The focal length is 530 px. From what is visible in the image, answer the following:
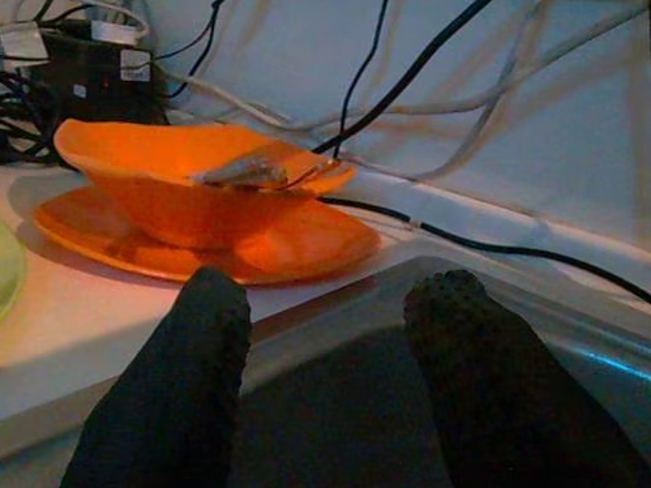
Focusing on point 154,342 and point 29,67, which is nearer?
point 154,342

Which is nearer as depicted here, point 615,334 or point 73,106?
point 615,334

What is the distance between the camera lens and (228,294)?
0.09 m

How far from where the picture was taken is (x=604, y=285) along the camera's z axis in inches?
15.11

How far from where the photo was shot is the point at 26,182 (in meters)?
0.43

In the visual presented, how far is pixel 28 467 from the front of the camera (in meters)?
0.17

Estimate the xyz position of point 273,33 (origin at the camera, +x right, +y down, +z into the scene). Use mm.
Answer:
(-55, -219, 539)

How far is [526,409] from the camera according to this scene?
0.230 ft

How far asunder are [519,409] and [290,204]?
0.25 metres

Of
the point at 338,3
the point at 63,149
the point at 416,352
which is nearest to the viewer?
the point at 416,352

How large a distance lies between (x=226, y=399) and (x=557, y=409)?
0.04 metres

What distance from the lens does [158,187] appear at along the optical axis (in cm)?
27.6

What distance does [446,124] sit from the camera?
0.45 metres

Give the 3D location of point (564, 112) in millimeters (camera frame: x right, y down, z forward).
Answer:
(172, -95, 387)

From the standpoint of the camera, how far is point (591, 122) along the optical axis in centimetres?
37.7

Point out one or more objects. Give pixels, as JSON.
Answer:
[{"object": "orange bowl", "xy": [191, 185]}]

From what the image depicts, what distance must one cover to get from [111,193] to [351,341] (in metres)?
0.17

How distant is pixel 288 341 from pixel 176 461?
0.684 feet
